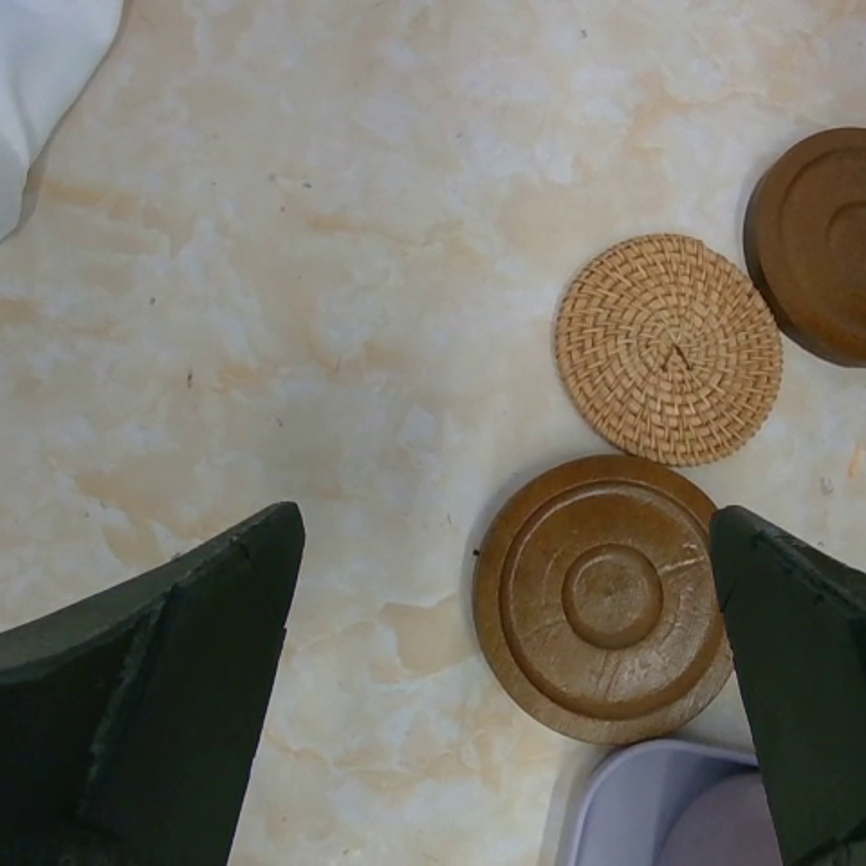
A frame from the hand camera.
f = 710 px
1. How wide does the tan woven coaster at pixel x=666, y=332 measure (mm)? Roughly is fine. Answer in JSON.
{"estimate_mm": 99}
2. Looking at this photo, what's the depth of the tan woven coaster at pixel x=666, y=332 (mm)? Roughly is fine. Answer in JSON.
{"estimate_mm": 294}
